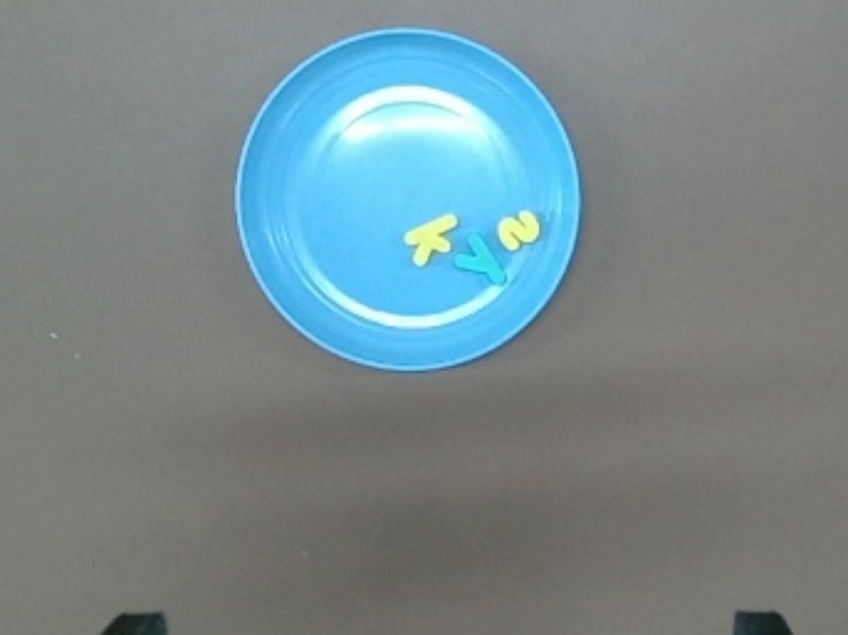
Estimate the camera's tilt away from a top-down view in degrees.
9
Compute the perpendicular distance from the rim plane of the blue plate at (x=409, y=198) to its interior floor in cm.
1.8
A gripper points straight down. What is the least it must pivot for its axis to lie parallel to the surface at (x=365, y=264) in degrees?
88
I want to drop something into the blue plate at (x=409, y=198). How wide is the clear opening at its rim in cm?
18.7
